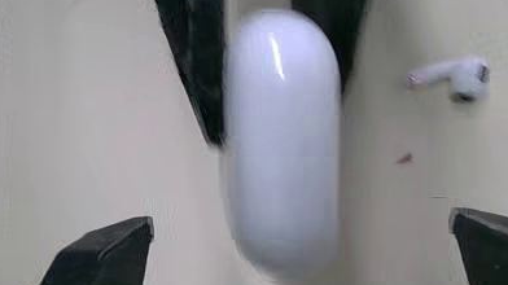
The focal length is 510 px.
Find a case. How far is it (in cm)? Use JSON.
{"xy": [283, 140], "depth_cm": 8.8}
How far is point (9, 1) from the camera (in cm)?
21.9
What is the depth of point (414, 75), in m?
0.20
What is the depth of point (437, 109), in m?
0.20
